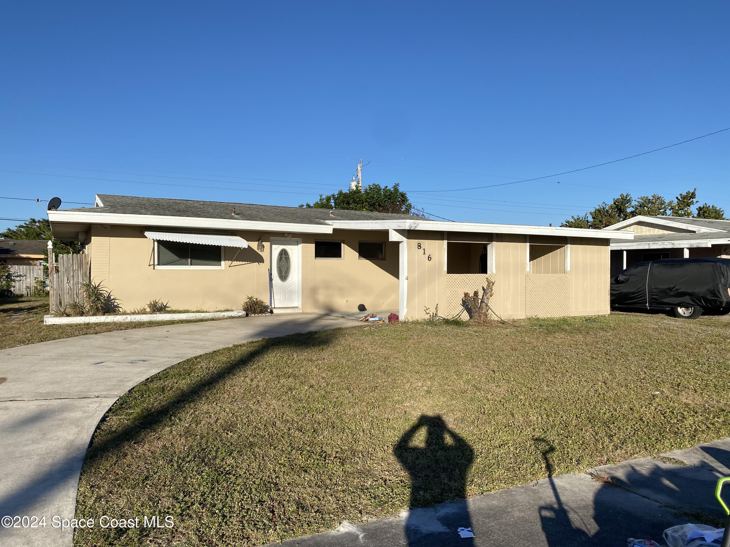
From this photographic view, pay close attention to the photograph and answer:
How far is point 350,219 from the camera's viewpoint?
15.6m

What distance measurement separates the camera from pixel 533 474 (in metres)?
4.39

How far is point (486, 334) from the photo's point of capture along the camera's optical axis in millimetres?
10586

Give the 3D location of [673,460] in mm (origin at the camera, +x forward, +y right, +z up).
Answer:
(4762, 2925, -1771)

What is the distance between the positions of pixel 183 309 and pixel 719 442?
1145cm

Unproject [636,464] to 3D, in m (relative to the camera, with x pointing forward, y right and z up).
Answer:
(4.66, 2.53, -1.78)

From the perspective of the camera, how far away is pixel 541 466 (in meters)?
4.53

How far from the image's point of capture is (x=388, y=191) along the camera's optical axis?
37750 millimetres

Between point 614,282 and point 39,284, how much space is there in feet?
78.1

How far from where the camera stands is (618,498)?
4.00 metres

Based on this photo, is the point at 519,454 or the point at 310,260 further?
the point at 310,260

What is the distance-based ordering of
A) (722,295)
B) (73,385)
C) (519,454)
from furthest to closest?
(722,295) → (73,385) → (519,454)

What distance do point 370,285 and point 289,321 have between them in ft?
12.7

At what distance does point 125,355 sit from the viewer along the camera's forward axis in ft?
26.6

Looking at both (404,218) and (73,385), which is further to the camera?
(404,218)

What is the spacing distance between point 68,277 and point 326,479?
10480mm

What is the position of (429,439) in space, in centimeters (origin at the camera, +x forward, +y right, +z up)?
(512, 66, -170)

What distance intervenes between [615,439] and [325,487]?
3.09 metres

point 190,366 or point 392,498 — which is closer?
point 392,498

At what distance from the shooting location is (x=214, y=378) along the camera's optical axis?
6762mm

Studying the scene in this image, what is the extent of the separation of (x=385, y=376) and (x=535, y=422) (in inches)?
88.8

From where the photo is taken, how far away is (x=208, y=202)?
16.0 metres

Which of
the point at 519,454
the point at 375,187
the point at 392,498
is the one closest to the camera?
the point at 392,498
